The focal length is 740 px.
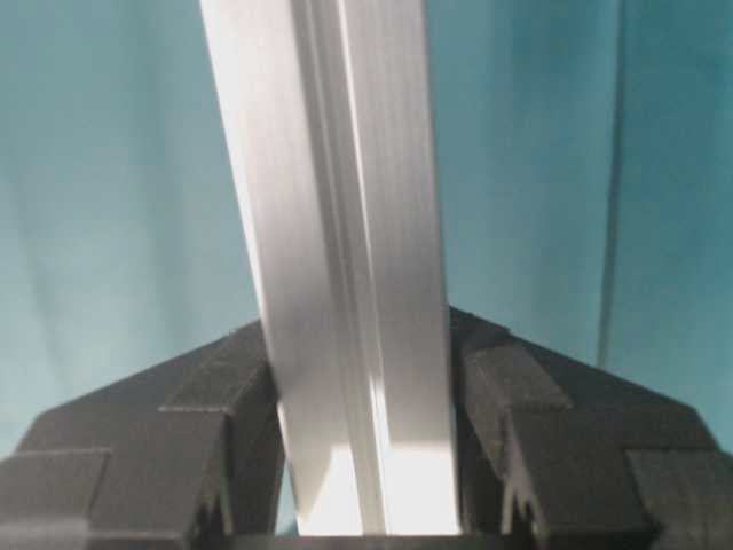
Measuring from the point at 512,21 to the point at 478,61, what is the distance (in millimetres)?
26

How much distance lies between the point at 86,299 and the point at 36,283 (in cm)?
3.0

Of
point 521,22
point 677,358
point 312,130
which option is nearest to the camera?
point 312,130

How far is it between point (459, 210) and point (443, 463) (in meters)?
0.311

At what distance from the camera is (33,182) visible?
41.0 centimetres

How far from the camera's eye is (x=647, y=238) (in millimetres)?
428

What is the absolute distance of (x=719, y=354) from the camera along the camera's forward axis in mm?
459

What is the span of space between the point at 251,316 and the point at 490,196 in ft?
0.515

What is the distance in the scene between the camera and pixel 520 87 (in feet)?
1.290

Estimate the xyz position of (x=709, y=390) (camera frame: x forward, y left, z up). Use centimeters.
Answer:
(46.9, -21.9, -6.6)

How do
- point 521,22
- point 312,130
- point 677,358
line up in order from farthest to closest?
point 677,358
point 521,22
point 312,130

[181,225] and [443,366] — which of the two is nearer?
[443,366]

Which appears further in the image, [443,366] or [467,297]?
[467,297]

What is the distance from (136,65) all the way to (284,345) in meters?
0.319

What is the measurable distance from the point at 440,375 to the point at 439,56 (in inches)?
11.97

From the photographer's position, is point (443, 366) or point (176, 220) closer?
point (443, 366)

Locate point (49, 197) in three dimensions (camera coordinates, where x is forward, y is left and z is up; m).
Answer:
(0.414, 0.174, 0.049)

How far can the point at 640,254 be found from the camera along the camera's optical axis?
432 mm

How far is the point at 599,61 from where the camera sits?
0.388 meters

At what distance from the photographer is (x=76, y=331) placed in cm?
44.6

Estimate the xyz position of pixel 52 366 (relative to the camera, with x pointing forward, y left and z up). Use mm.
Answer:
(455, 189, -49)

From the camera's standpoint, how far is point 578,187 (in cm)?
41.5

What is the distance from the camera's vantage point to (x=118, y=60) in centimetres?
38.6
